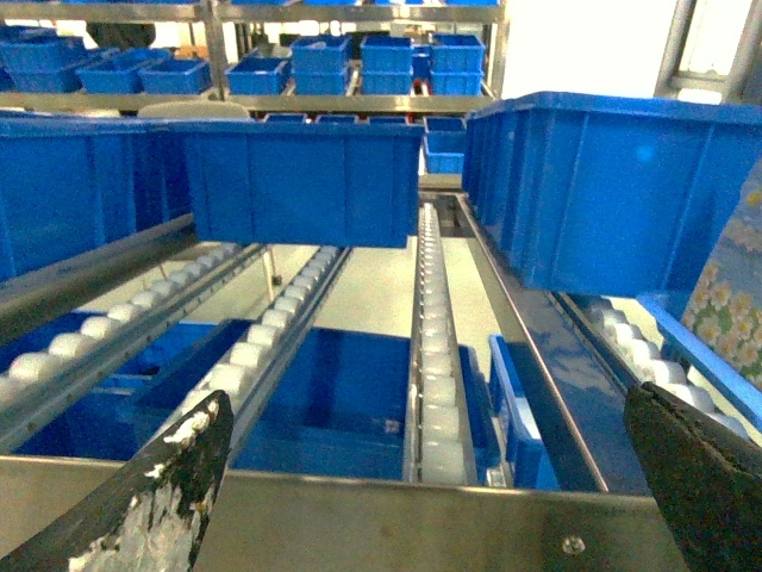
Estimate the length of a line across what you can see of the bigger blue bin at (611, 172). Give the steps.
Actual size ≈ 17.0 cm
Edges: (602, 295), (617, 96)
Apparent size = √((617 − 602)² + (295 − 96)²) = 200 px
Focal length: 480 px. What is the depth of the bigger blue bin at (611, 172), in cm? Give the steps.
Distance = focal length × actual size / apparent size = 480 × 17.0 / 200 = 40.8 cm
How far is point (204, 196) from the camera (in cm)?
69.1
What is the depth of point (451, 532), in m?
0.200
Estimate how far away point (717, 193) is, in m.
0.403
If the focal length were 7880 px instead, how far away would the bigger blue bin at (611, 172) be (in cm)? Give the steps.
Distance = focal length × actual size / apparent size = 7880 × 17.0 / 200 = 669.8 cm
